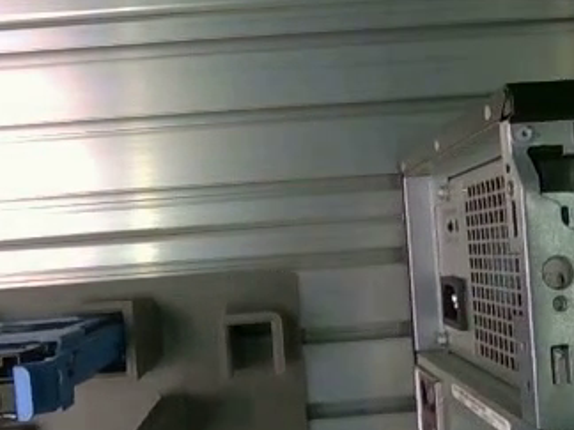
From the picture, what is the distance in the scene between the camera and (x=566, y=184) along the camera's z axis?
20.8cm

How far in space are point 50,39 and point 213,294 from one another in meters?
0.163

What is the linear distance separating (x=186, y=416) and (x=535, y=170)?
0.231 metres

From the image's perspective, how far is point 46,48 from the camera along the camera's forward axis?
1.237 feet

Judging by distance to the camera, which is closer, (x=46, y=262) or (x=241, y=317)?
(x=241, y=317)

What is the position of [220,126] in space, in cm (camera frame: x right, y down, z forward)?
(-3.6, -4.7, 37.7)

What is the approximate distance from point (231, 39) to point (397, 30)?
0.091 metres

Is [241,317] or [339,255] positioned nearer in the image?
[241,317]

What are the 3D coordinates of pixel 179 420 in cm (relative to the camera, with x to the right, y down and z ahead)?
(-5.3, 10.2, 34.6)

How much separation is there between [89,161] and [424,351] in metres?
0.203

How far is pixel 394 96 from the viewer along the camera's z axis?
38.1 centimetres

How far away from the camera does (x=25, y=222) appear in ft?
1.221

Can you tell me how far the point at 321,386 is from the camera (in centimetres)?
37.1

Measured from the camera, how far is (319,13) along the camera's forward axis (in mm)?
382

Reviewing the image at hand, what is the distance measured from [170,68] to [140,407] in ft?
0.592

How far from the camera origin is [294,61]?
14.96 inches

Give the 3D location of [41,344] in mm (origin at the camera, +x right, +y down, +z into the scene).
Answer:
(-83, 44, 237)

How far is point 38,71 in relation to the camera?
1.234ft

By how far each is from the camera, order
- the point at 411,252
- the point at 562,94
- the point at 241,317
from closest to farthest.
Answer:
the point at 562,94 < the point at 241,317 < the point at 411,252

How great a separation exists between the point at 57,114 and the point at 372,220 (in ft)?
0.585

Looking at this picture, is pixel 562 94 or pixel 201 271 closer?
pixel 562 94

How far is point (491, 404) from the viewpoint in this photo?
24.3cm

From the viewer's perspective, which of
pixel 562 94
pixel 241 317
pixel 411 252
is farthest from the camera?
pixel 411 252
